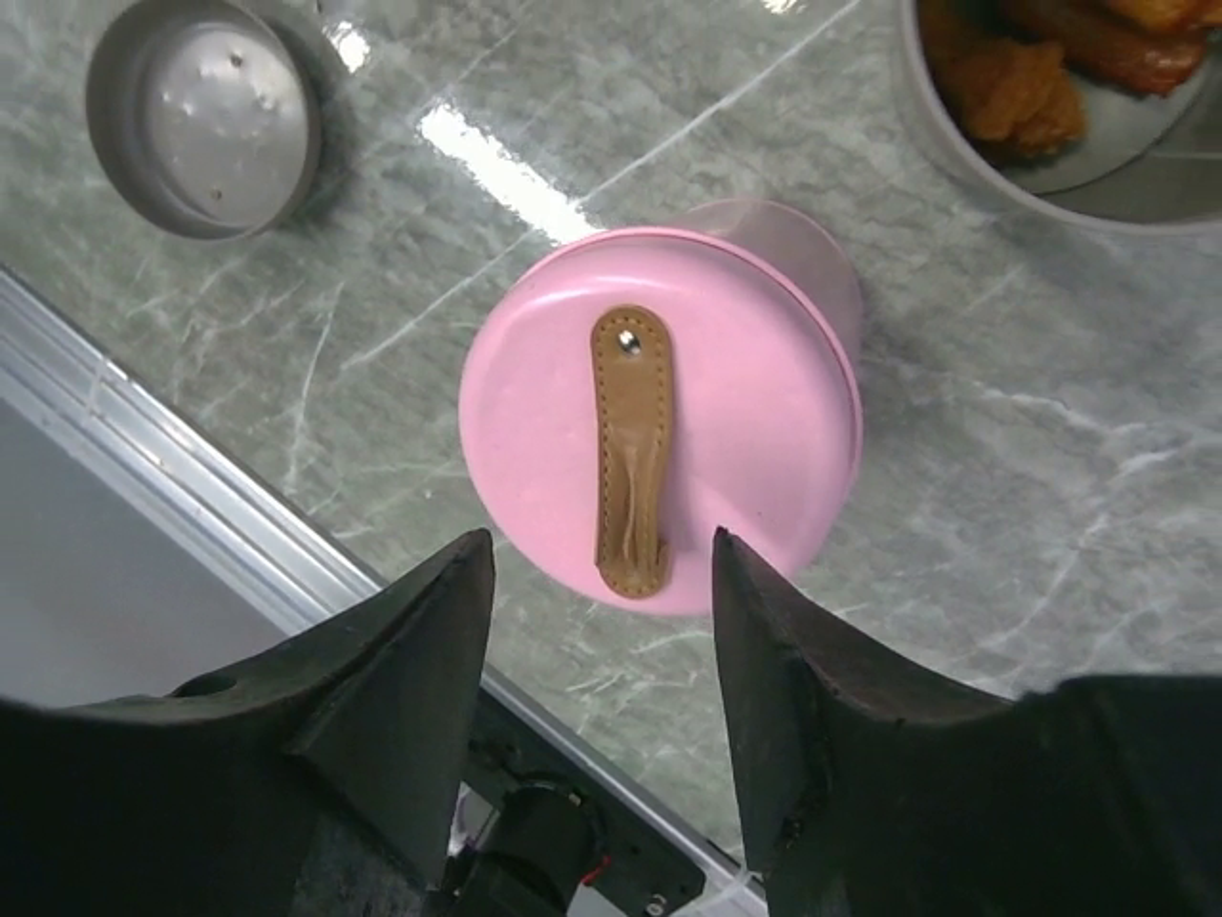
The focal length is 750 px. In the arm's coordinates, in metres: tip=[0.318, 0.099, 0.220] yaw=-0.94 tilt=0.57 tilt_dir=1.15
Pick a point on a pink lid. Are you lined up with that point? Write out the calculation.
Pink lid: pixel (766, 396)
Where the gripper would land: (657, 469)
Gap right in the picture ≈ 0.024 m
Gap up in the picture ≈ 0.020 m
Picture right, in the arm's axes = (cos(yaw), sin(yaw)) = (cos(-0.94), sin(-0.94)) = (0.590, -0.808)
Picture up, in the arm's axes = (-sin(yaw), cos(yaw)) = (0.808, 0.590)
Move = gap right × picture right + gap up × picture up = 0.024 × (0.590, -0.808) + 0.020 × (0.808, 0.590) = (0.030, -0.008) m
Target = tip + move = (0.318, 0.099) + (0.030, -0.008) = (0.348, 0.091) m
Distance to move = √(0.030² + (-0.008)²) = 0.031 m
Lined up (within 0.02 m)? 0.031 ≥ 0.02, so no
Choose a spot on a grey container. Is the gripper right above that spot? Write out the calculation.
Grey container: pixel (201, 109)
Where the gripper would land: (657, 469)
Gap right in the picture ≈ -0.284 m
Gap up in the picture ≈ 0.095 m
Picture right, in the arm's axes = (cos(yaw), sin(yaw)) = (cos(-0.94), sin(-0.94)) = (0.590, -0.808)
Picture up, in the arm's axes = (-sin(yaw), cos(yaw)) = (0.808, 0.590)
Move = gap right × picture right + gap up × picture up = -0.284 × (0.590, -0.808) + 0.095 × (0.808, 0.590) = (-0.091, 0.286) m
Target = tip + move = (0.318, 0.099) + (-0.091, 0.286) = (0.227, 0.385) m
Distance to move = √((-0.091)² + 0.286²) = 0.300 m
Lined up (within 0.02 m)? 0.300 ≥ 0.02, so no
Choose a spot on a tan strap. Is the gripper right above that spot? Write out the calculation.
Tan strap: pixel (631, 342)
Where the gripper would land: (657, 469)
Gap right in the picture ≈ -0.008 m
Gap up in the picture ≈ 0.029 m
Picture right, in the arm's axes = (cos(yaw), sin(yaw)) = (cos(-0.94), sin(-0.94)) = (0.590, -0.808)
Picture up, in the arm's axes = (-sin(yaw), cos(yaw)) = (0.808, 0.590)
Move = gap right × picture right + gap up × picture up = -0.008 × (0.590, -0.808) + 0.029 × (0.808, 0.590) = (0.019, 0.024) m
Target = tip + move = (0.318, 0.099) + (0.019, 0.024) = (0.337, 0.123) m
Distance to move = √(0.019² + 0.024²) = 0.031 m
Lined up (within 0.02 m)? 0.031 ≥ 0.02, so no
